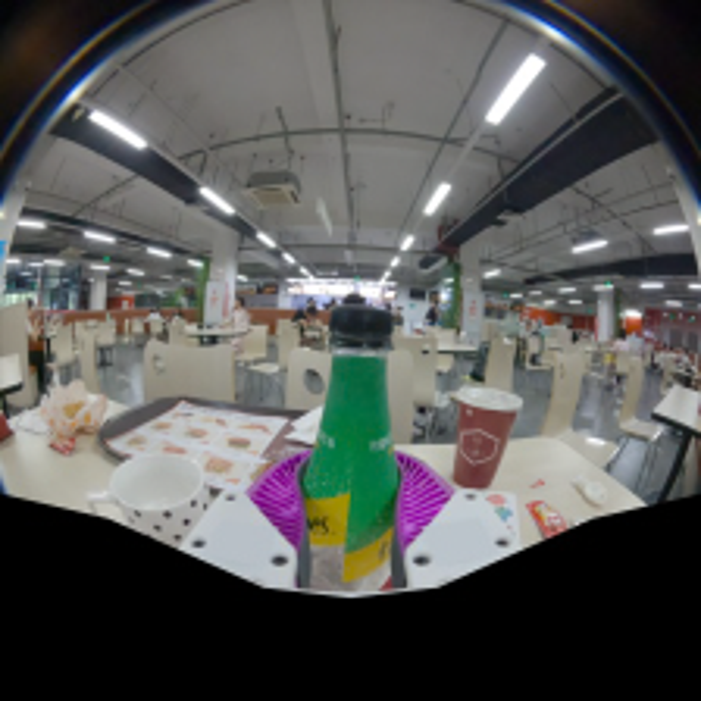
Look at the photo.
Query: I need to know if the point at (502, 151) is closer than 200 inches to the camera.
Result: yep
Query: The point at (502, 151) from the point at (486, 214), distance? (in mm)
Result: around 1502 millimeters
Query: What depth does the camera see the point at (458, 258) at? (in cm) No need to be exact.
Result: around 651 centimeters
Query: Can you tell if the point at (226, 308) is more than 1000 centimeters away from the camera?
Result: nope
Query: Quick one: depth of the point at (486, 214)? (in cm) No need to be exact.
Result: around 408 centimeters
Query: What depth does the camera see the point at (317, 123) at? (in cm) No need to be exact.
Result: around 286 centimeters
